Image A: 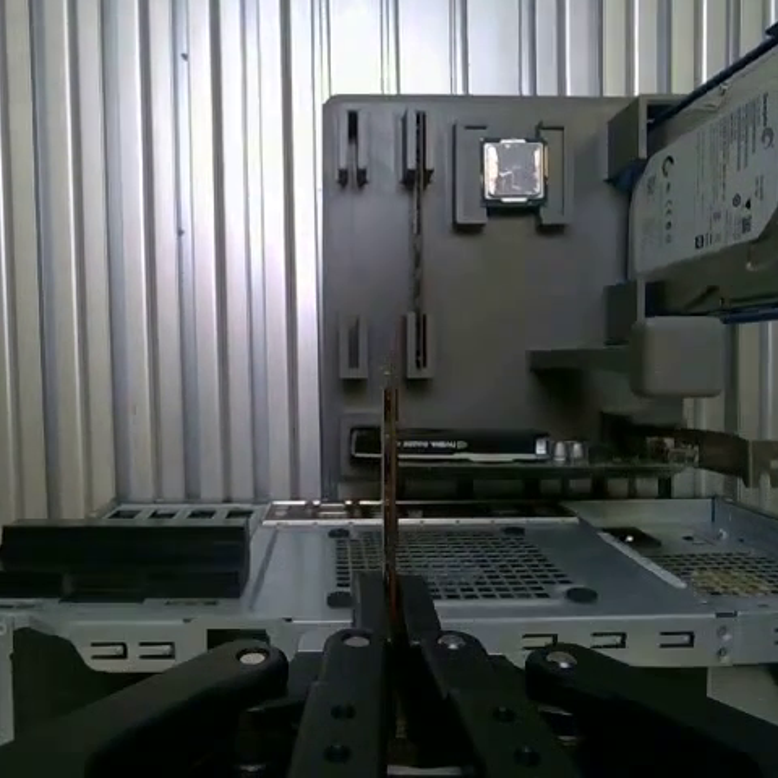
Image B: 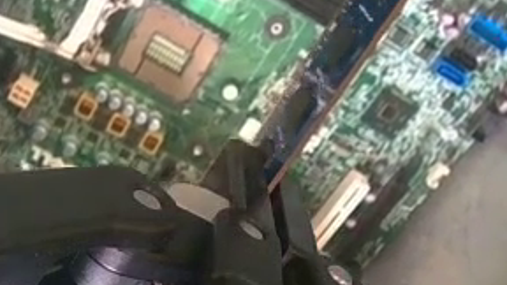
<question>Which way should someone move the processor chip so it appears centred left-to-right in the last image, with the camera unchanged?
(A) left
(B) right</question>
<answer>B</answer>
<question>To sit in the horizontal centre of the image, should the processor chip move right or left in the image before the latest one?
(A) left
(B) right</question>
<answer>A</answer>
